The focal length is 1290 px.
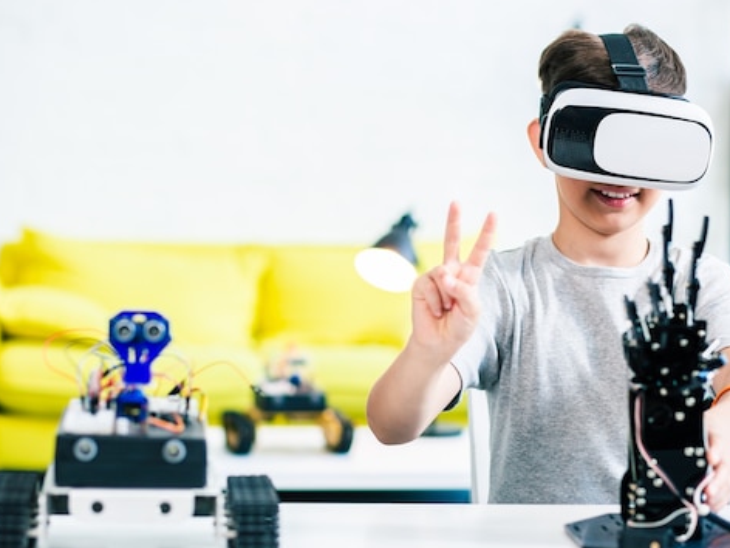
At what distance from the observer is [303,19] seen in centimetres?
449

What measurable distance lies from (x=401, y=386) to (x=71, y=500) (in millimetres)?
392

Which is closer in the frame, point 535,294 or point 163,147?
point 535,294

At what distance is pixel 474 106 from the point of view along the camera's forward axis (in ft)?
15.0

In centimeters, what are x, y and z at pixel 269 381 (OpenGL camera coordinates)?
(-23, -26, -313)

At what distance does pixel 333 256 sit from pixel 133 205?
73 cm

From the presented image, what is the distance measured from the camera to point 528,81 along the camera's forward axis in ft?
15.1

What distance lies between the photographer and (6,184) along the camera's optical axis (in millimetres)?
4372

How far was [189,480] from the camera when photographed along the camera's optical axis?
1.03 metres

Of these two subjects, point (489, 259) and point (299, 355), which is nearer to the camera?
point (489, 259)

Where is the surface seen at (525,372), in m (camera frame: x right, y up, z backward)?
(0.19, -0.12, -1.53)

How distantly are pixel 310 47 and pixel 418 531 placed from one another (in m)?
3.53

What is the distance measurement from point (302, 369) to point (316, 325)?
963mm

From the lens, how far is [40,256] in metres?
4.13

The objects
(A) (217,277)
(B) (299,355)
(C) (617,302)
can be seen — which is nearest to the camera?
(C) (617,302)

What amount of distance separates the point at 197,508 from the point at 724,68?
410 cm

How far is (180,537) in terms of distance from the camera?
1.10m

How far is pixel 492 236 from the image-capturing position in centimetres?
120

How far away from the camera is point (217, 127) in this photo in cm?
447

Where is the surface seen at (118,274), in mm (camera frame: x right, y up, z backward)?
(-786, -3, -4118)

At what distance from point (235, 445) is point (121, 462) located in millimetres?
1711

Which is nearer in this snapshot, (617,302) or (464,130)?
(617,302)

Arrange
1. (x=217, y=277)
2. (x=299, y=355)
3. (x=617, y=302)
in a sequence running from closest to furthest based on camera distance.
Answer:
(x=617, y=302) → (x=299, y=355) → (x=217, y=277)
